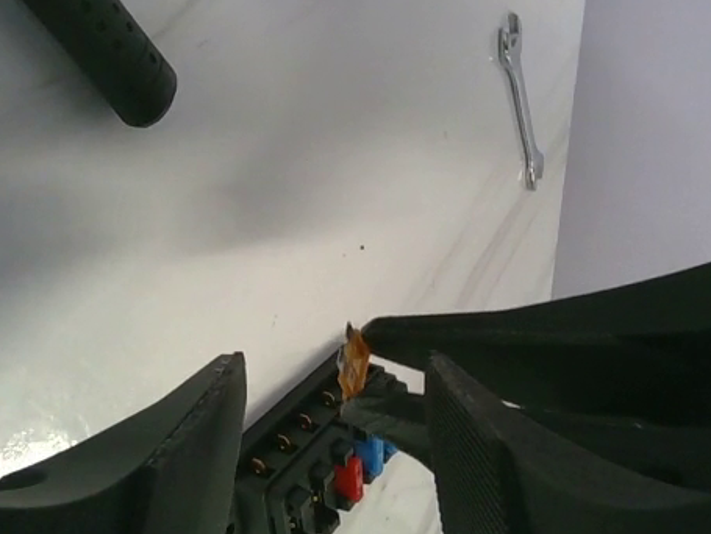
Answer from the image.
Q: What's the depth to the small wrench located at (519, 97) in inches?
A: About 18.5 in from the camera.
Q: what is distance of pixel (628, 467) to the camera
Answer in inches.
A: I'd estimate 5.3 in.
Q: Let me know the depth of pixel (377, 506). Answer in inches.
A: Somewhere near 14.0 in.
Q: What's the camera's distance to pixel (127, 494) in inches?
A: I'd estimate 2.7 in.
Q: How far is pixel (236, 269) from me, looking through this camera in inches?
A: Maybe 8.4 in.
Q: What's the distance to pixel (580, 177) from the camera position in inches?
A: It's 27.2 in away.
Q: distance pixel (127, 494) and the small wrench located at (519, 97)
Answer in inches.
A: ~17.9 in
